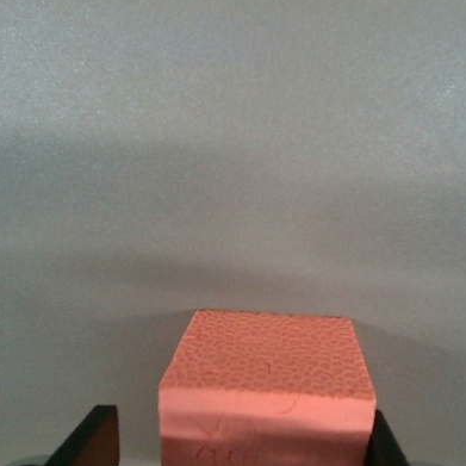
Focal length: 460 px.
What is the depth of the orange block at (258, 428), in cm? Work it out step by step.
Actual size ≈ 5.7 cm
Opposite edges: (160, 428), (371, 428)
Apparent size = 371 − 160 = 211 px
Distance = focal length × actual size / apparent size = 460 × 5.7 / 211 = 12.4 cm
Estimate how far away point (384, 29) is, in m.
0.150
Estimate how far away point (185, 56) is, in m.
0.155
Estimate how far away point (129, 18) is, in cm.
15.3
